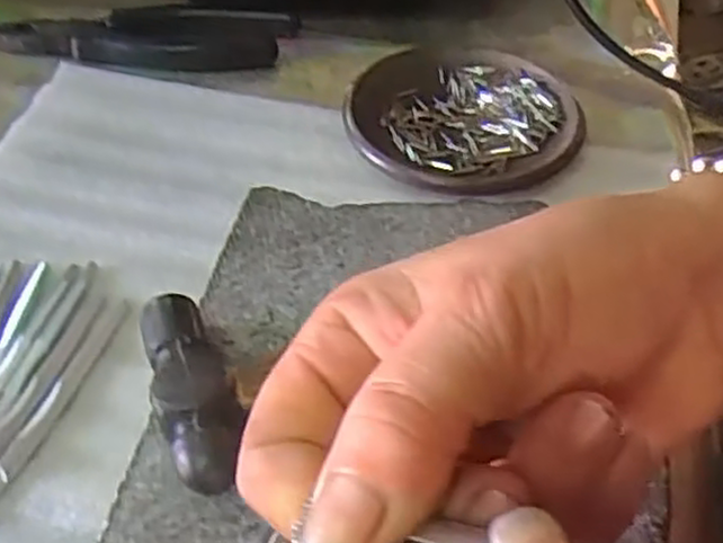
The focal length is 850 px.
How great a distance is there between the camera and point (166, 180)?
412 mm

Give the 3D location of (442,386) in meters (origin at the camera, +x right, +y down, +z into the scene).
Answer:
(0.014, 0.021, 0.152)

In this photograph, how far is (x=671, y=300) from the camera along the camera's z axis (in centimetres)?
17.9

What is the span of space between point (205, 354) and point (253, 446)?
74mm

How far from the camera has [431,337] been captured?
0.523 ft

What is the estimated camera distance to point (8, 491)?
0.968 feet

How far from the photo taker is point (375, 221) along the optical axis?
0.312m

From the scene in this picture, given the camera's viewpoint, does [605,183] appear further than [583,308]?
Yes

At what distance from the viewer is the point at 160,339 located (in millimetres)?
251

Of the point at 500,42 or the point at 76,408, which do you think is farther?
the point at 500,42

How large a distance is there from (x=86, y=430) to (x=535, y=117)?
0.845 ft

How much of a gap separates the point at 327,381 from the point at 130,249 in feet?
0.715

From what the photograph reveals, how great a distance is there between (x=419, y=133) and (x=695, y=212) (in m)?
0.243

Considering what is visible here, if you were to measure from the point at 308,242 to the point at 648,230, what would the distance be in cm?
14.4

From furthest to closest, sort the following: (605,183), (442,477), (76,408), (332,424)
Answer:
1. (605,183)
2. (76,408)
3. (332,424)
4. (442,477)

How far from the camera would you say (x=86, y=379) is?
32.7 centimetres

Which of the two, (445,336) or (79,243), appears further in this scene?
(79,243)

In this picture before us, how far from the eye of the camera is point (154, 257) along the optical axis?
0.375 metres

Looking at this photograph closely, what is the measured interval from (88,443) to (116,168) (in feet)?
0.514

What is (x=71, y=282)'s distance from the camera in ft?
1.187

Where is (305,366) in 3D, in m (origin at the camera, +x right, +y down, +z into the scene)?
(-0.012, 0.021, 0.185)

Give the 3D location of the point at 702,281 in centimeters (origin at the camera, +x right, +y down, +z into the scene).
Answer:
(7.4, 0.2, 18.7)

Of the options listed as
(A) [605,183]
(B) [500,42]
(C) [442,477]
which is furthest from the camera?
(B) [500,42]
